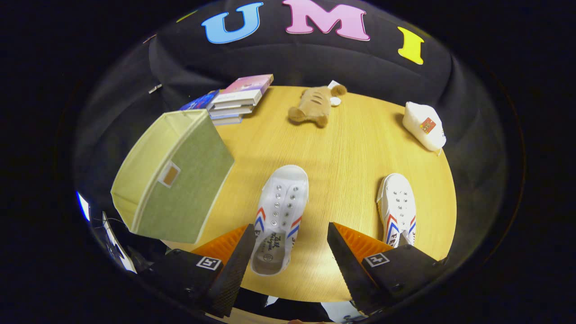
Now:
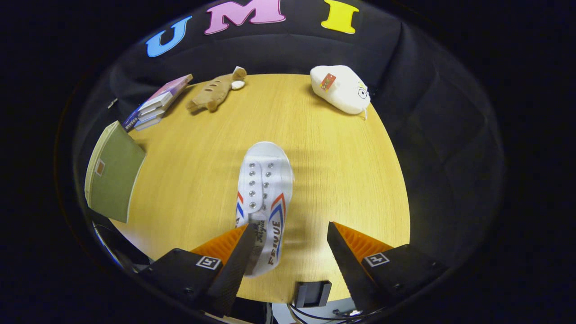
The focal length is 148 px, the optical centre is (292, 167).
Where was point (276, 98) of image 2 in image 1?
[376, 125]
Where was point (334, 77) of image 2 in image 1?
[433, 123]
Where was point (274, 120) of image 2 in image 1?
[384, 149]
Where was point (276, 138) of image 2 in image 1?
[392, 168]
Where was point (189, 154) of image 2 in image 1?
[311, 171]
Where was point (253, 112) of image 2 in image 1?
[364, 136]
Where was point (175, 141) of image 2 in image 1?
[280, 151]
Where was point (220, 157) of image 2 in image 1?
[351, 180]
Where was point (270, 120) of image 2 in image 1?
[381, 148]
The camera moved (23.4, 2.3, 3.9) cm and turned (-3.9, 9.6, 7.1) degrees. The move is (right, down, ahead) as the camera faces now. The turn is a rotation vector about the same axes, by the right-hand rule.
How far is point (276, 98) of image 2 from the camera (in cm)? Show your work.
Match in image 1: (376, 125)
Lens distortion: too large to triangulate
Depth by eye ~ 41.0 cm
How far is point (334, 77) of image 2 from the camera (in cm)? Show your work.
Match in image 1: (433, 123)
Lens distortion: too large to triangulate
Depth by eye ~ 26.0 cm
